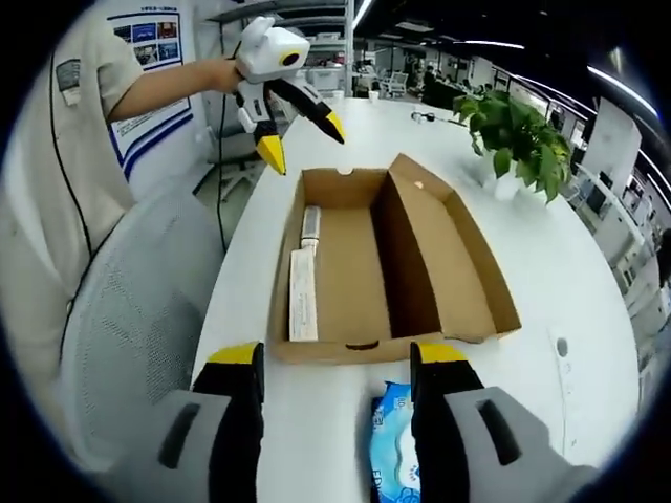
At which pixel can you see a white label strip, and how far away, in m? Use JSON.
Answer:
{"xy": [302, 293], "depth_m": 0.231}

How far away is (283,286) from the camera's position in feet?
0.74

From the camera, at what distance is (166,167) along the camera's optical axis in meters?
1.31

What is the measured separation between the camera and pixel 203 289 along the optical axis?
0.31m

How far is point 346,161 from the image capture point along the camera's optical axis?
568 mm

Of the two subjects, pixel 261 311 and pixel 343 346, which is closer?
pixel 343 346

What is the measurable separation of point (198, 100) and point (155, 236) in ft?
6.84

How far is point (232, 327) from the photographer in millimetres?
263

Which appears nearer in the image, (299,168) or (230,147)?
(299,168)

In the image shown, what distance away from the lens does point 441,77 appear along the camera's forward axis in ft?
13.54

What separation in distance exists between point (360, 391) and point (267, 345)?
12.7 cm

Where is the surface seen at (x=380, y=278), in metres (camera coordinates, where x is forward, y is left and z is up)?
(0.317, -0.063, -0.045)

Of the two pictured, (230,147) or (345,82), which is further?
(345,82)

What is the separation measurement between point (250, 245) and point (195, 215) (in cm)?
11.1

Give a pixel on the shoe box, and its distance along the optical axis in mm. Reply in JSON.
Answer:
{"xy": [346, 262], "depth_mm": 336}

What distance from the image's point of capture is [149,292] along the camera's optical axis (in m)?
0.22

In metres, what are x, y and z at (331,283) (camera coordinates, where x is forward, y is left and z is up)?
(0.311, 0.007, -0.051)

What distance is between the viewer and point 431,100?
2272mm

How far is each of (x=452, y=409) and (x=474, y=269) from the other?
0.32m
